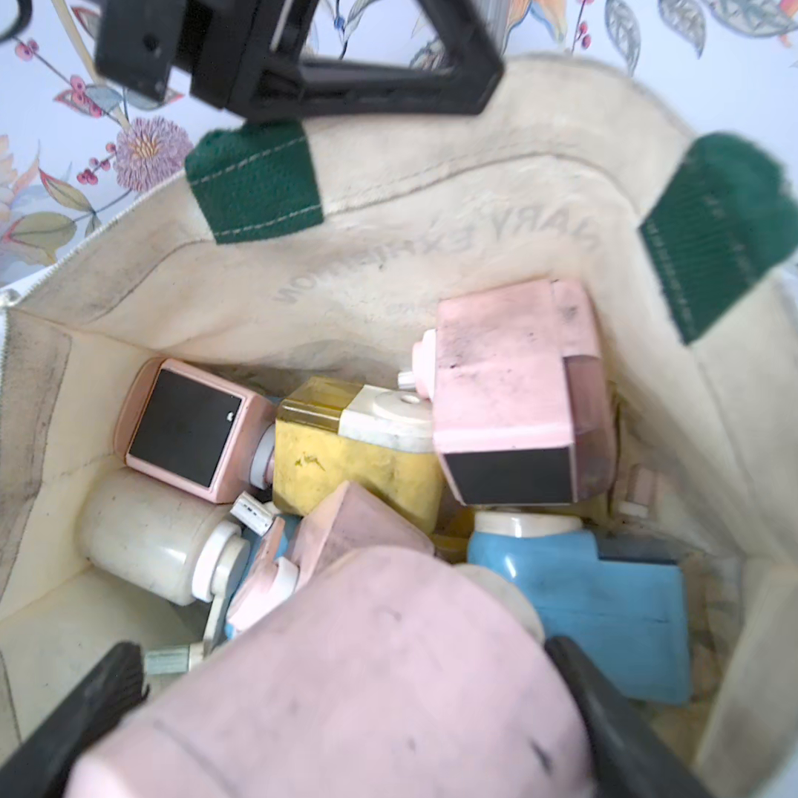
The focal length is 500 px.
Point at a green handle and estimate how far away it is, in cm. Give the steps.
Position in the image: (254, 180)
Edges: (194, 195), (314, 169)
Size in the image = sqrt((314 - 194)^2 + (195 - 169)^2) = 123 px
Physical size: about 3.9 cm
Depth = focal length * physical size / size in the image = 500 * 3.9 / 123 = 15.9 cm
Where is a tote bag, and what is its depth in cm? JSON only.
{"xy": [108, 294], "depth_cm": 17.7}
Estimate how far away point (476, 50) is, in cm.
13.5
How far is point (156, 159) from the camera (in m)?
0.544
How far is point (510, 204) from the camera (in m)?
0.177
